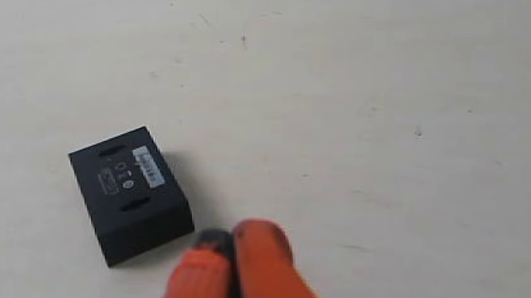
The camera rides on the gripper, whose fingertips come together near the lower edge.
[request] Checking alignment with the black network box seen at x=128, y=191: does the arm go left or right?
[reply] Left
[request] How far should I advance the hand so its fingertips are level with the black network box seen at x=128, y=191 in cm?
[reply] 22.7 cm
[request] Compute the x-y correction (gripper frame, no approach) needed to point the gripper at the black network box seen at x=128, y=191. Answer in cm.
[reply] 5.7 cm left and 10.1 cm down
